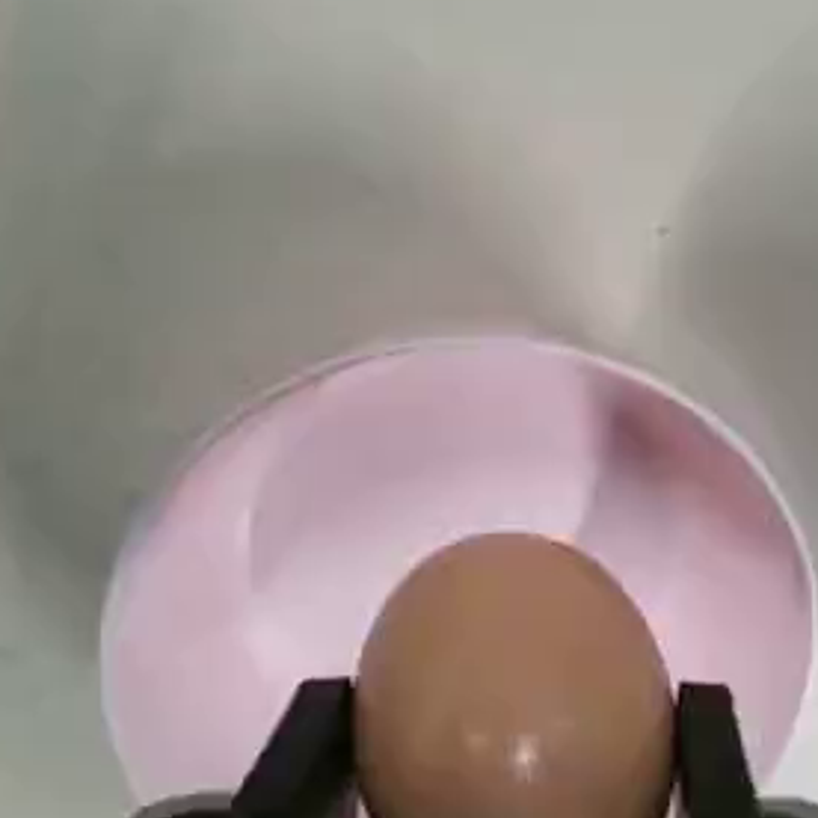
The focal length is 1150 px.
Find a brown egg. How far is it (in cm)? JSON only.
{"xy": [511, 680], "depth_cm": 13.0}
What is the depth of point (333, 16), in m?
0.20
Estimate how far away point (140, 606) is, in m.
0.19
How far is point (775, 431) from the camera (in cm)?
23.4
